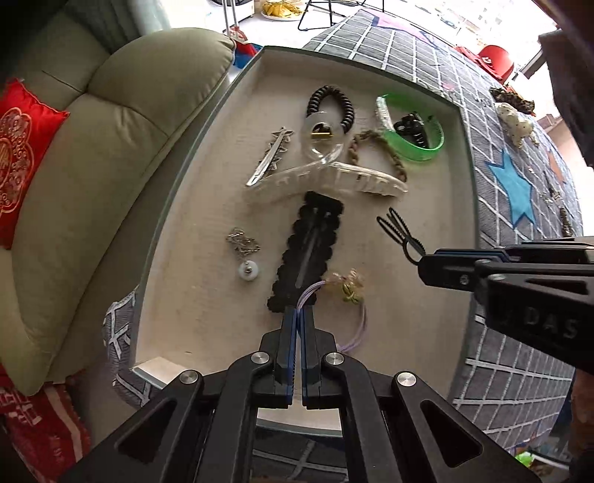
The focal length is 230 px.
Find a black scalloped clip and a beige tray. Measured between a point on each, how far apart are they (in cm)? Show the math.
Black scalloped clip: at (310, 243), depth ≈ 14.7 cm
Beige tray: at (203, 317), depth ≈ 13.9 cm
Offset in the image plane ≈ 8.6 cm
Depth offset = 14.7 - 13.9 = 0.8 cm
Distance = sqrt(offset in the image plane^2 + depth offset^2) = sqrt(8.6^2 + 0.8^2) = 8.6 cm
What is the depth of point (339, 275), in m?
0.149
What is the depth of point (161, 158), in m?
0.347
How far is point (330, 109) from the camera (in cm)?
17.4
